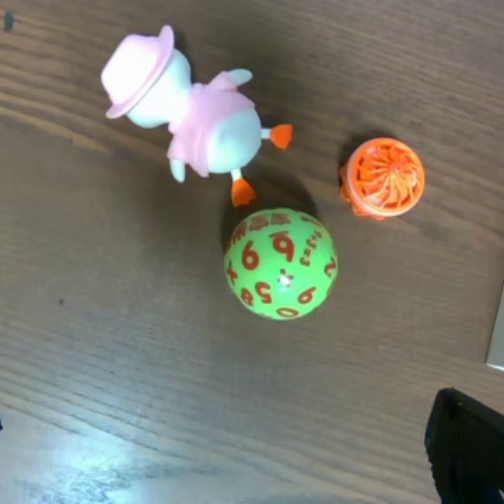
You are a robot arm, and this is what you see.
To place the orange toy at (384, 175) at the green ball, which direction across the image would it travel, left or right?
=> left
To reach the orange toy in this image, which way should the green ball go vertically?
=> up
